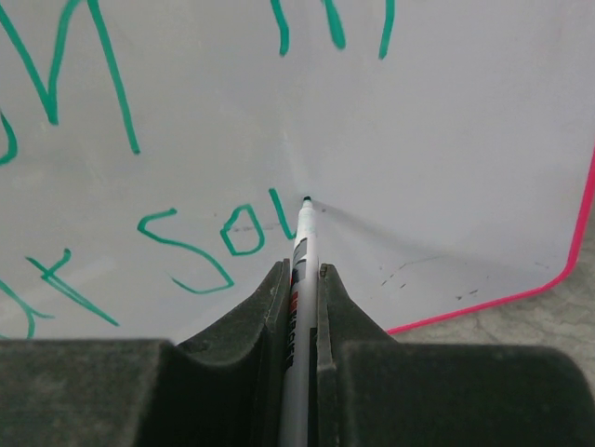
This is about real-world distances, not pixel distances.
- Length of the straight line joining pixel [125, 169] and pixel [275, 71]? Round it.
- approx. 8 cm
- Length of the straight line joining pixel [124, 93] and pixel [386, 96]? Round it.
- approx. 10 cm
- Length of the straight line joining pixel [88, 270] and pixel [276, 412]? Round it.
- approx. 17 cm
